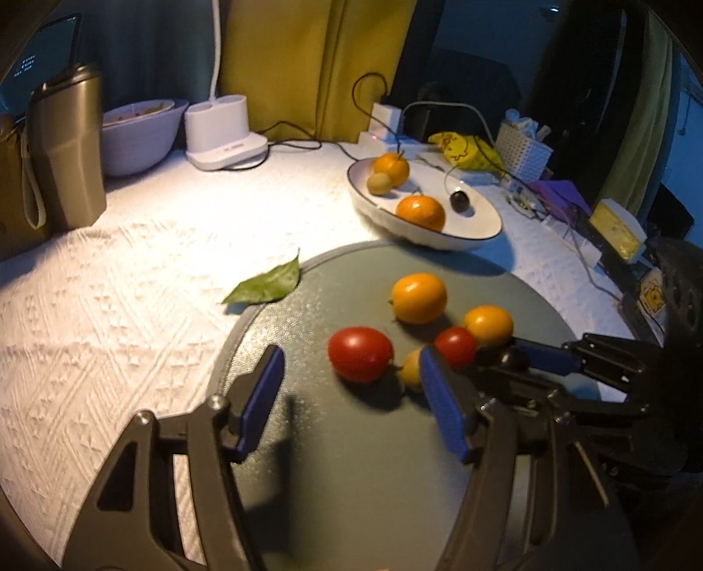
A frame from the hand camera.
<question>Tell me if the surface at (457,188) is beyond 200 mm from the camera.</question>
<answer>yes</answer>
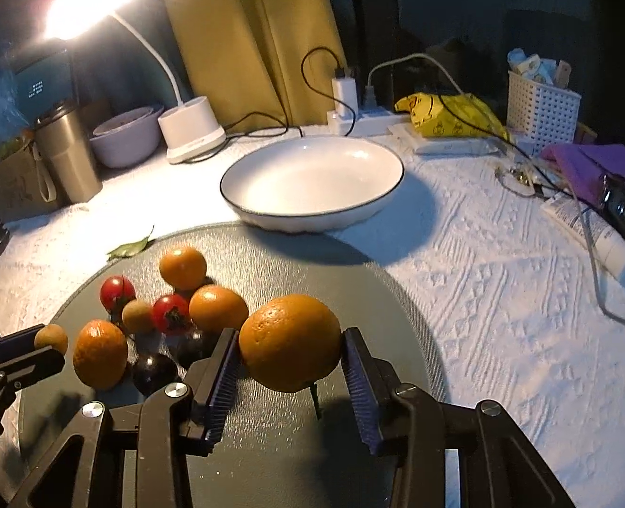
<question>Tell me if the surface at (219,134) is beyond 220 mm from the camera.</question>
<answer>yes</answer>
